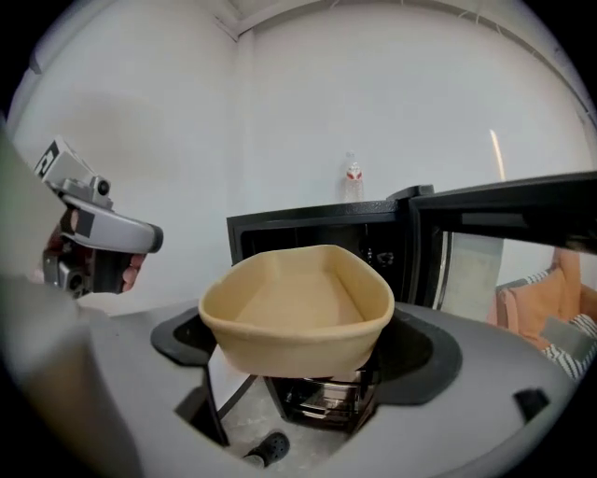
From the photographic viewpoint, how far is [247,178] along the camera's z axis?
68.3 centimetres

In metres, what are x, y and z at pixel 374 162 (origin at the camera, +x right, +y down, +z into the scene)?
(0.301, -0.285, 0.486)

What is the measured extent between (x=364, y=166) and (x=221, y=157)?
0.70 m

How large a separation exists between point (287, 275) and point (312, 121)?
0.67 meters

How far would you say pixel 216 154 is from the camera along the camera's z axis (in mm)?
616

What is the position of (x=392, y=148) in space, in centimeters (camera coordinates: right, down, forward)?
(37.2, -34.1, 45.0)

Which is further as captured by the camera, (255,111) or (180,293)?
(255,111)

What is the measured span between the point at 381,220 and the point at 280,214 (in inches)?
6.92

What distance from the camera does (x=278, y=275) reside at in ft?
0.64

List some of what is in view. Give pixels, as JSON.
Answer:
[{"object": "container", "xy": [298, 308]}]

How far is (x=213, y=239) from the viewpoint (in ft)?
1.98

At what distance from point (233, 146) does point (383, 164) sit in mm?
763

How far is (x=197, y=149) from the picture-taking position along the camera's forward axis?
0.51m

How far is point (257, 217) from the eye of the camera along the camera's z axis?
274 mm

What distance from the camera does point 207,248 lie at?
57.2 cm

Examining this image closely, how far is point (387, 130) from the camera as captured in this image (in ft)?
1.44

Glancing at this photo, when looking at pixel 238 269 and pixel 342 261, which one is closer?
pixel 238 269

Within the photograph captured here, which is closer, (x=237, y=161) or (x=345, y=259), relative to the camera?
(x=345, y=259)
